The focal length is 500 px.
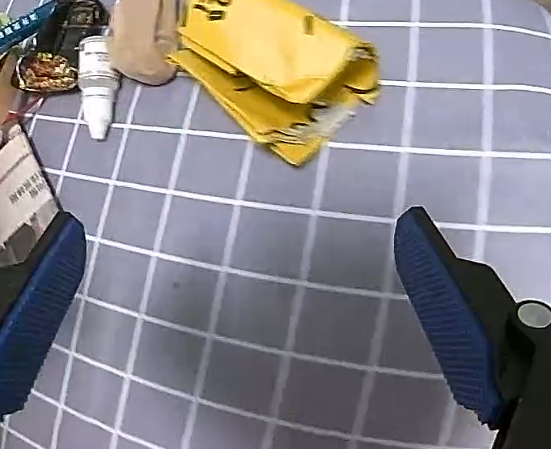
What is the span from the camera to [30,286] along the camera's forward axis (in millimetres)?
86

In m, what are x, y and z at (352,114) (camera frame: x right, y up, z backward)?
(0.037, 0.052, -0.235)

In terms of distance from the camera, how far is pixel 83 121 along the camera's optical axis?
28.2cm

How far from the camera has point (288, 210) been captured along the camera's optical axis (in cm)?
23.7

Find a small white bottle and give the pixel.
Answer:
(97, 81)

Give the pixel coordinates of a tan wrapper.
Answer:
[141,36]

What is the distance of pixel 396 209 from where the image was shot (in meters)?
0.223

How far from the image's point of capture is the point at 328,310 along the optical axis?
0.224 m

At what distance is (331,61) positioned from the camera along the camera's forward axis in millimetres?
193

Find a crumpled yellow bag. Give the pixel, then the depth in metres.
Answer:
[279, 65], 0.200 metres

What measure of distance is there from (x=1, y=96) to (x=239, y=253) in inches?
7.22

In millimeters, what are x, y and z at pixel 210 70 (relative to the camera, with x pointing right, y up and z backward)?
(-31, 73, -230)

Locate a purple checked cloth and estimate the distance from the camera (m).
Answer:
(320, 357), 0.221 m

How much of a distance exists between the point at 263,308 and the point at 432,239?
0.138 metres

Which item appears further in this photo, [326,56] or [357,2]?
[357,2]

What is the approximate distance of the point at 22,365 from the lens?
0.078 m

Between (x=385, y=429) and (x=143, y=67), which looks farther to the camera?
(x=143, y=67)

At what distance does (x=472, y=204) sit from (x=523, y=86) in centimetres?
6.3

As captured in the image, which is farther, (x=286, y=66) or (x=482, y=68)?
(x=482, y=68)

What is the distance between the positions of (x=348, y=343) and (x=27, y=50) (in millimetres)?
257

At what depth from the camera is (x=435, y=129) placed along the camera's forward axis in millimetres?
222
